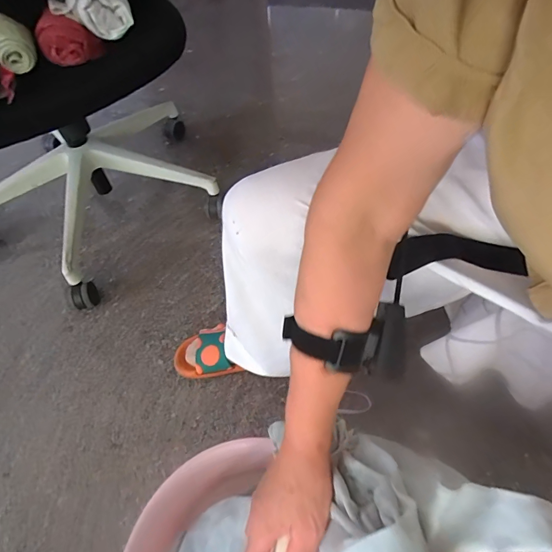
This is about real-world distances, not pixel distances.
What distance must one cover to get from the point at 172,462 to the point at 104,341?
30.7 cm

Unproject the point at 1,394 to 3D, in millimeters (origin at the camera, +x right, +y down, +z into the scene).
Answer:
(-580, 251, 754)

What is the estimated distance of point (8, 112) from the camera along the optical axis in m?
0.56

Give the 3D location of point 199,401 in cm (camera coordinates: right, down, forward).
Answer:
(-15.0, 24.5, 71.3)

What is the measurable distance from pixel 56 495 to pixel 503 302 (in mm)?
754

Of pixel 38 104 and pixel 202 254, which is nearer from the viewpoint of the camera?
pixel 38 104

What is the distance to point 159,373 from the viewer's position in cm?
75.1

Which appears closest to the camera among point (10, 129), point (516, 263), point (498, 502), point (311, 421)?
point (498, 502)

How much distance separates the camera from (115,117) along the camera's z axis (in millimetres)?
1009

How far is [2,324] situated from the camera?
2.793 ft

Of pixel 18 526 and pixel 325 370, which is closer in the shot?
pixel 325 370

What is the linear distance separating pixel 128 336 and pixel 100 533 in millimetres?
358

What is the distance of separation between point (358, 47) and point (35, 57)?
1.29m

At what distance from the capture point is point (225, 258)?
0.44 meters

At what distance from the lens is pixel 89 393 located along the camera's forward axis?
73.5cm

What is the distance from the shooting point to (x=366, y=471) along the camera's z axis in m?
0.29

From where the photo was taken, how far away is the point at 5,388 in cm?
76.2

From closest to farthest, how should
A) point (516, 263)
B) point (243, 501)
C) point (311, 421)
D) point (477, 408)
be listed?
point (311, 421), point (516, 263), point (243, 501), point (477, 408)

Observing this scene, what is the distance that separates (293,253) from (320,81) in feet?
4.06

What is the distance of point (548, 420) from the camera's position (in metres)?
0.67

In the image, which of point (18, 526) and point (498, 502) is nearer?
point (498, 502)

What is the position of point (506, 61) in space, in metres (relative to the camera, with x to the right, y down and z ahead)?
(0.098, -0.091, 0.160)

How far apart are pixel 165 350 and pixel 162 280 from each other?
0.603 ft
